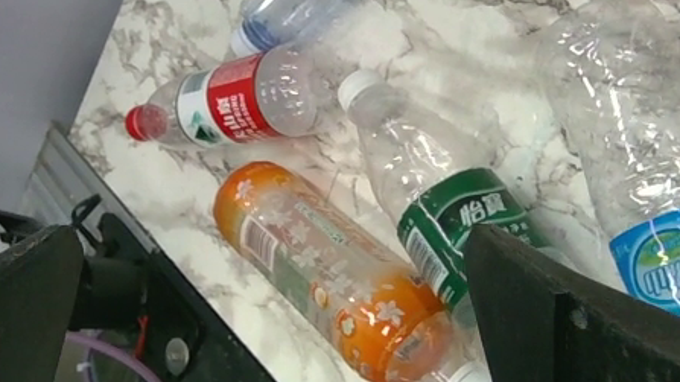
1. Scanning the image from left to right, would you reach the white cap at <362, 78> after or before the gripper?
after
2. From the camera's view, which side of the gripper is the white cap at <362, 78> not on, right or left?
left
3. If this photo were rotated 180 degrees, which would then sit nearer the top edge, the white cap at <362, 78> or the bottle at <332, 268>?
the bottle
